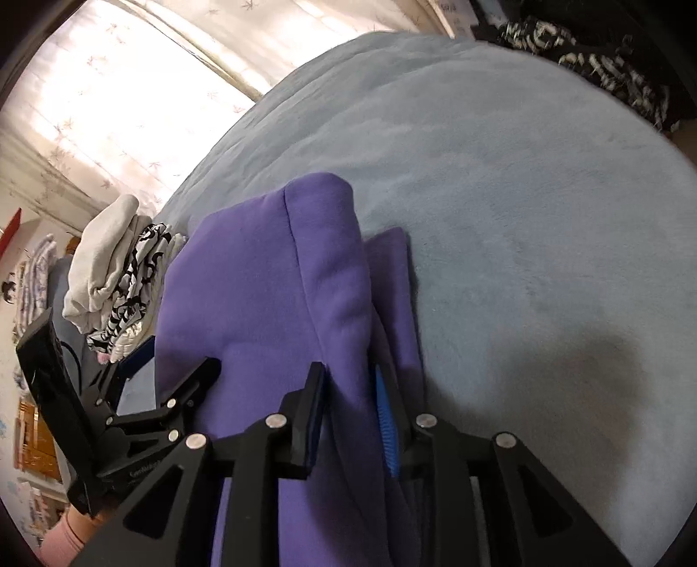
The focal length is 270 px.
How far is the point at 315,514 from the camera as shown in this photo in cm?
10.2

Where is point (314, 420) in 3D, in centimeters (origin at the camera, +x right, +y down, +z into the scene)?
(-1.2, 4.1, 8.4)

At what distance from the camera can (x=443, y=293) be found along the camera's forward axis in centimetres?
15.2

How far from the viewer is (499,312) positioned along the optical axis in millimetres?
128

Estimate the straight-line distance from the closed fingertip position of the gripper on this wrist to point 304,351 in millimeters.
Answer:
29

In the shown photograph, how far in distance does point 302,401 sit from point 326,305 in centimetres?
5.3

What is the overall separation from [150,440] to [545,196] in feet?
0.92

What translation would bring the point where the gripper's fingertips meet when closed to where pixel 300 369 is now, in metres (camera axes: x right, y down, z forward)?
(-0.028, 0.001, 0.011)

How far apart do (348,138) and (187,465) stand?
34.9cm

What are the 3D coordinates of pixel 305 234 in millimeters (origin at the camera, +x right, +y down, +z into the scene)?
(-24, -36, 142)

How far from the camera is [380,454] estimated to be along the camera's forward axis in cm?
10.7

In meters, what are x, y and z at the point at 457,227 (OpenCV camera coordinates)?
(0.071, -0.048, 0.162)

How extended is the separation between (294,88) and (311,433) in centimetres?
86.1

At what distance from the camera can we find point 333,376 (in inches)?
4.69

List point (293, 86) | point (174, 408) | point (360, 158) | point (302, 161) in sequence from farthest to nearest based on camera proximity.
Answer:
point (293, 86), point (302, 161), point (360, 158), point (174, 408)

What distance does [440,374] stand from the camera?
0.13 metres

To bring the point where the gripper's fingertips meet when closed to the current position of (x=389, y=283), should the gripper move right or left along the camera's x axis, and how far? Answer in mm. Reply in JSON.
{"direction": "right", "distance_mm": 24}

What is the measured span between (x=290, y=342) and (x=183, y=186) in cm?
121.6

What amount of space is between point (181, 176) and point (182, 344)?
1.39m

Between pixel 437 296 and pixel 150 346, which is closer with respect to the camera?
pixel 437 296

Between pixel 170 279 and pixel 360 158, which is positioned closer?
pixel 170 279

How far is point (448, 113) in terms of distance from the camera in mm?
209

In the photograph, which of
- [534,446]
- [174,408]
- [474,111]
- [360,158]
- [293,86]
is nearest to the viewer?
[534,446]

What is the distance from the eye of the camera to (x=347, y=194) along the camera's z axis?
0.14 m

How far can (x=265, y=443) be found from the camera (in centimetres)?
6.6

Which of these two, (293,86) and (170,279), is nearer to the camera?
(170,279)

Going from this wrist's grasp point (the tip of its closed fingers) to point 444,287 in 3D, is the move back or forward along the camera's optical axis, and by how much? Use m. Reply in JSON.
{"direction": "forward", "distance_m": 0.023}
